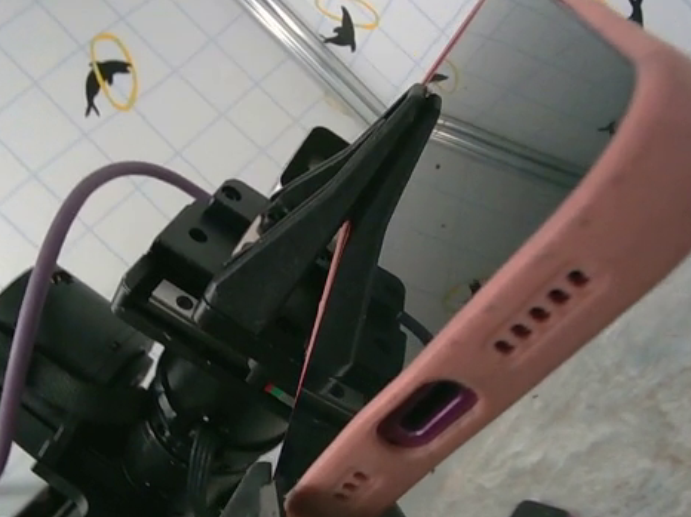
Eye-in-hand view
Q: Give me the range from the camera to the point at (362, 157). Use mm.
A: Somewhere near 155 millimetres.
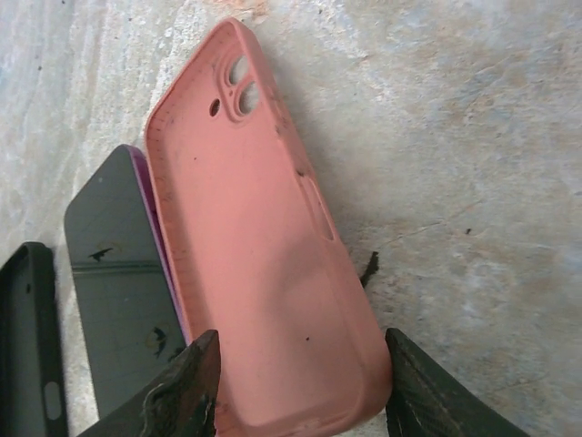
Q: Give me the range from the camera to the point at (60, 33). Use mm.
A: Somewhere near 272 millimetres.
